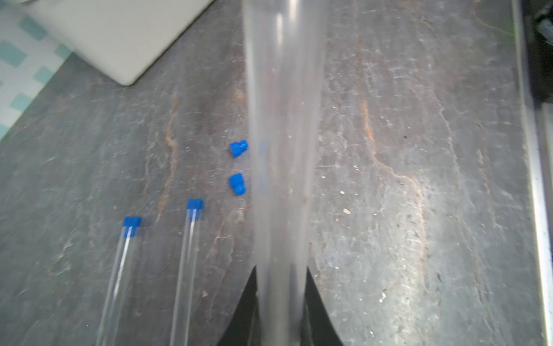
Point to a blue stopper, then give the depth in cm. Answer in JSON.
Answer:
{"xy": [132, 223], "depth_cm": 22.1}

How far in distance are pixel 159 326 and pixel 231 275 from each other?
82 mm

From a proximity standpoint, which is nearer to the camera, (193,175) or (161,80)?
(193,175)

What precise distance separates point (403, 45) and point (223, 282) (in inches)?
14.03

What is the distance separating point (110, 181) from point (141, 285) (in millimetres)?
137

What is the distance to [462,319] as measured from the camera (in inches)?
6.29

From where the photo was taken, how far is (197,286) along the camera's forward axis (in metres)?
0.197

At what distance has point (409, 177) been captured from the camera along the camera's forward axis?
0.204 m

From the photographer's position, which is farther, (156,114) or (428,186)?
(156,114)

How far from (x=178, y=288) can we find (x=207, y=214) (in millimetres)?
74

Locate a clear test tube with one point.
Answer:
(284,134)

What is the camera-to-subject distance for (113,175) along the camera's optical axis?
259mm

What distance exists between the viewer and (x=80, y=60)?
1.181 feet

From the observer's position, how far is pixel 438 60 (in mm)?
250

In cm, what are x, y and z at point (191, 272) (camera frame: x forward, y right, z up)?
(20.2, -9.3, -10.3)

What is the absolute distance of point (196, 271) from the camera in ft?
0.662

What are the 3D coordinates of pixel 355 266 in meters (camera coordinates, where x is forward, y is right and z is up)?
(0.183, 0.071, -0.088)

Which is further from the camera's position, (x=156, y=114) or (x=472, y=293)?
(x=156, y=114)

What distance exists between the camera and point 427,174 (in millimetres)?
203
